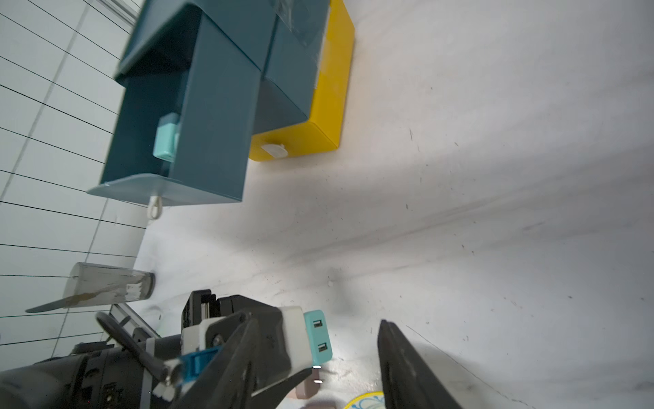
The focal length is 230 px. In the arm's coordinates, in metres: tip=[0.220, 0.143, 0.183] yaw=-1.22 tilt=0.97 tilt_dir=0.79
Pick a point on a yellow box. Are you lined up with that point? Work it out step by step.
Yellow box: at (312, 137)
Spot straight below the gripper: (410, 316)
Offset right in the image: about -0.091 m
Offset up in the image: about 0.208 m
Image right, in the arm's axes = (cos(yaw), sin(yaw)) = (cos(-1.22), sin(-1.22)) = (0.344, -0.939)
Image up, in the arm's axes = (-sin(yaw), cos(yaw)) = (0.939, 0.344)
Move = offset right * image right + offset up * image up = -0.091 * (0.344, -0.939) + 0.208 * (0.939, 0.344) = (0.164, 0.157) m
Goal = tip + move = (0.220, 0.143) + (0.164, 0.157) = (0.384, 0.300) m
Distance to move = sqrt(0.164^2 + 0.157^2) = 0.227 m
Lined up (within 0.02 m)? 0.227 >= 0.02, so no
